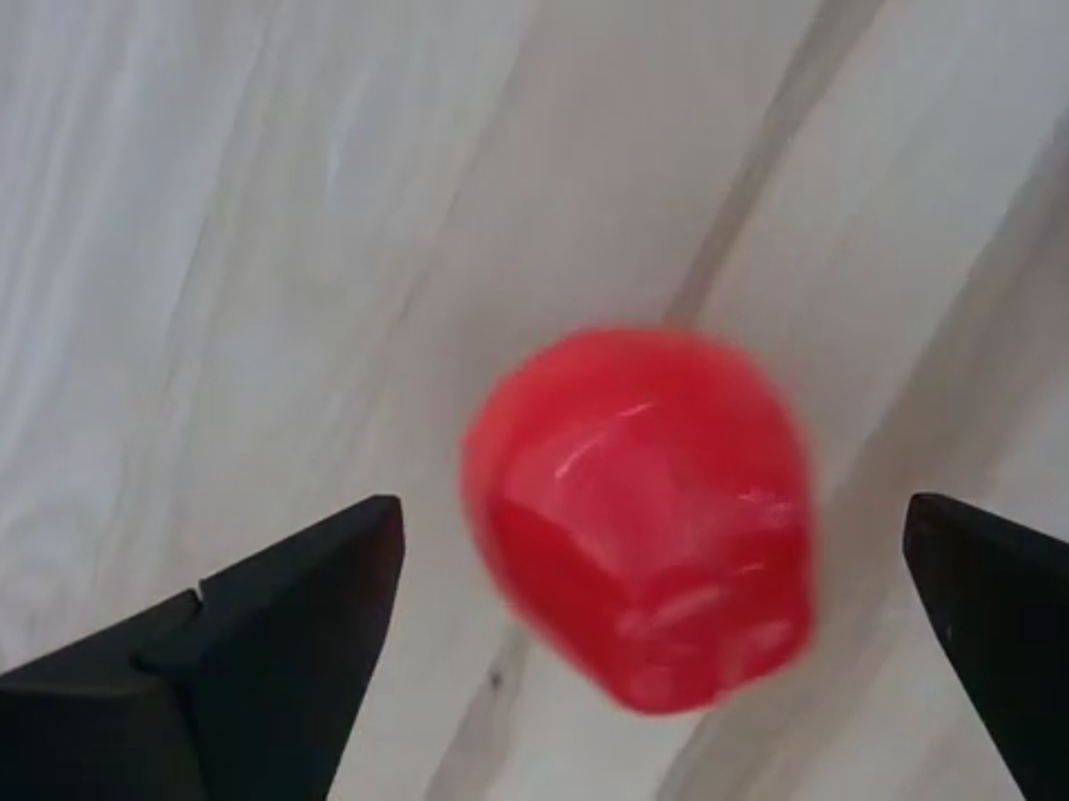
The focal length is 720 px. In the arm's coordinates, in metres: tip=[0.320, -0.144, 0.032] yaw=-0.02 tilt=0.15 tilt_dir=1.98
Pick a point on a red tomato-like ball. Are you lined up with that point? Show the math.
Red tomato-like ball: at (638, 466)
Going straight down, the gripper lands at: (662, 532)
Error right in the image ≈ -0.004 m
Error up in the image ≈ 0.012 m
Image right, in the arm's axes = (cos(yaw), sin(yaw)) = (cos(-0.02), sin(-0.02)) = (1.000, -0.020)
Image up, in the arm's axes = (-sin(yaw), cos(yaw)) = (0.020, 1.000)
Move = error right × image right + error up × image up = -0.004 × (1.000, -0.020) + 0.012 × (0.020, 1.000) = (-0.004, 0.012) m
New position = tip + move = (0.320, -0.144) + (-0.004, 0.012) = (0.316, -0.132) m
Length of the move = √((-0.004)² + 0.012²) = 0.013 m
Lined up (within 0.02 m)? 0.013 < 0.02, so yes
